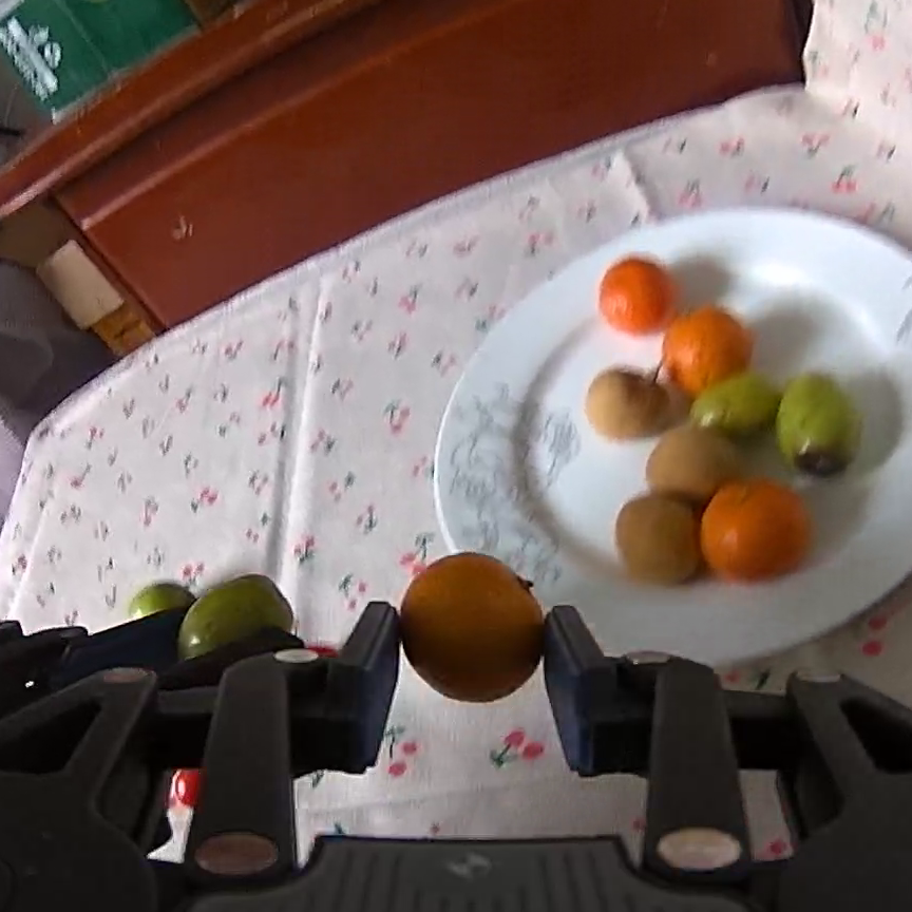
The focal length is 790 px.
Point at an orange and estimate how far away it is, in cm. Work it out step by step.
Pixel: (755, 526)
Edge pixels: (756, 478), (756, 580)
Size in the image = 580 - 478 = 102 px
Actual size ≈ 3.0 cm
Distance = focal length · actual size / size in the image = 790 · 3.0 / 102 = 23.2 cm
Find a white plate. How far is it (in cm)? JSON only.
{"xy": [532, 487], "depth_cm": 28.9}
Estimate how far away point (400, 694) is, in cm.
26.2
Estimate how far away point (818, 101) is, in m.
0.359
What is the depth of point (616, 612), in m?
0.235
